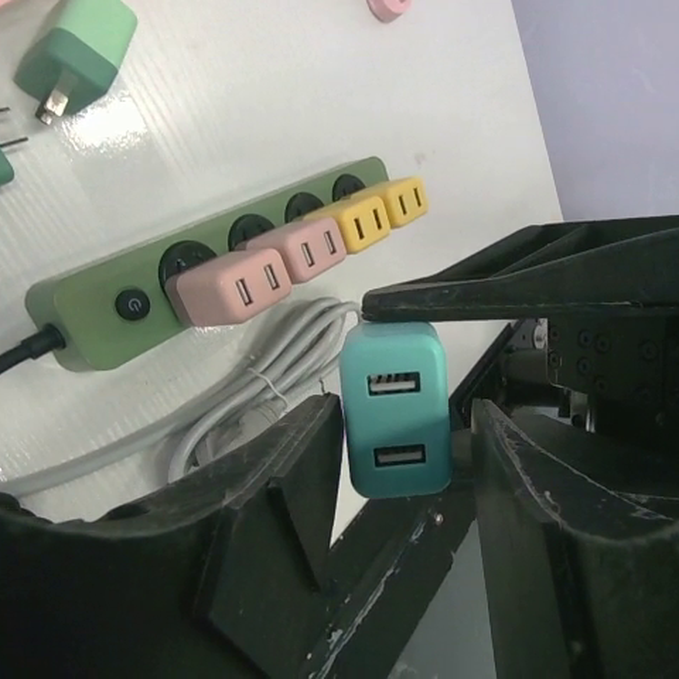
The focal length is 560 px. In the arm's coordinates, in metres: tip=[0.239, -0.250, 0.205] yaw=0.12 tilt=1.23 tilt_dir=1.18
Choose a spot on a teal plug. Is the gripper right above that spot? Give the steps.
Teal plug: at (393, 361)
Going straight down, the gripper lands at: (87, 392)
Gap right in the picture ≈ -0.016 m, ignoring height (the point only appears right of the landing spot because of the viewpoint)
Gap up in the picture ≈ 0.011 m
Picture right, in the arm's axes = (cos(yaw), sin(yaw)) = (cos(0.12), sin(0.12)) = (0.993, 0.120)
Picture up, in the arm's axes = (-sin(yaw), cos(yaw)) = (-0.120, 0.993)
Move = gap right × picture right + gap up × picture up = -0.016 × (0.993, 0.120) + 0.011 × (-0.120, 0.993) = (-0.017, 0.009) m
New position = tip + move = (0.239, -0.250) + (-0.017, 0.009) = (0.222, -0.241) m
Length of the move = √((-0.017)² + 0.009²) = 0.019 m
Lined up (within 0.02 m)? 0.019 < 0.02, so yes
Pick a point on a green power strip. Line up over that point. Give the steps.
Green power strip: at (111, 310)
Going straight down, the gripper lands at: (87, 392)
Gap right in the picture ≈ -0.004 m
Gap up in the picture ≈ 0.038 m
Picture right, in the arm's axes = (cos(yaw), sin(yaw)) = (cos(0.12), sin(0.12)) = (0.993, 0.120)
Picture up, in the arm's axes = (-sin(yaw), cos(yaw)) = (-0.120, 0.993)
Move = gap right × picture right + gap up × picture up = -0.004 × (0.993, 0.120) + 0.038 × (-0.120, 0.993) = (-0.009, 0.037) m
New position = tip + move = (0.239, -0.250) + (-0.009, 0.037) = (0.230, -0.213) m
Length of the move = √((-0.009)² + 0.037²) = 0.038 m
Lined up before moving (within 0.02 m)? 0.038 ≥ 0.02, so no
